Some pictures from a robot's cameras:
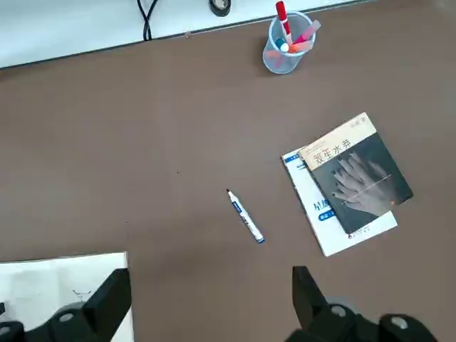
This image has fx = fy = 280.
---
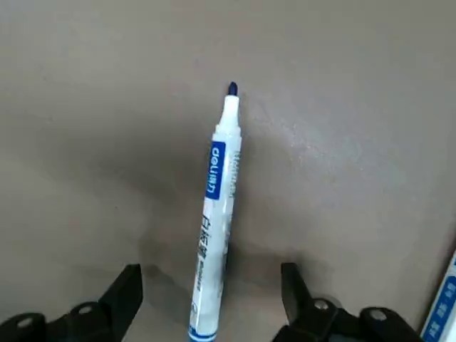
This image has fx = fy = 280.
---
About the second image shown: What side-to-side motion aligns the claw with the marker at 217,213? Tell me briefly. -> Should be 3 millimetres to the right.
